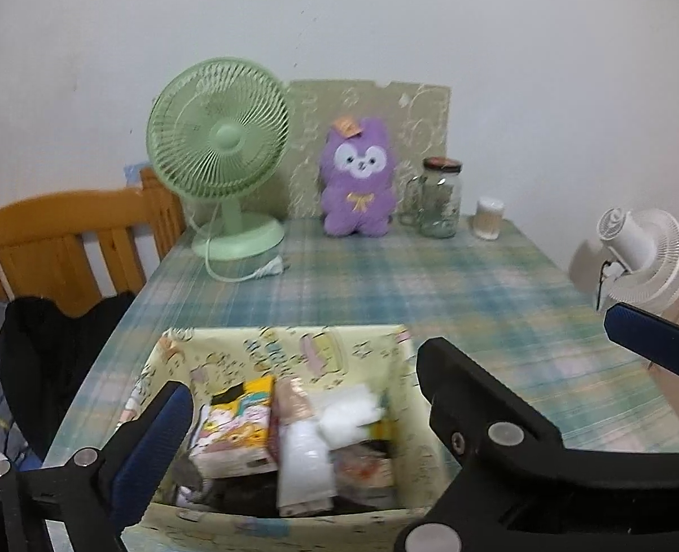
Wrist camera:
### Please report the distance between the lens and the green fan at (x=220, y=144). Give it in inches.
16.8in, roughly.

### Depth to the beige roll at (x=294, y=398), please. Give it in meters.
I'd say 0.204m.

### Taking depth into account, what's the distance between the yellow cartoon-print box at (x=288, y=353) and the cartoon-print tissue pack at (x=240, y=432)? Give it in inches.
Just about 3.5in.

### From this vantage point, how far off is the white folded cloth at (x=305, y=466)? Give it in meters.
Around 0.176m.

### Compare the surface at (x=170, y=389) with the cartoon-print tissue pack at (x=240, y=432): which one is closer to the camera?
Should be the surface at (x=170, y=389).

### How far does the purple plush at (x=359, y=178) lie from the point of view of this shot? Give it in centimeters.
It's 59.2cm away.

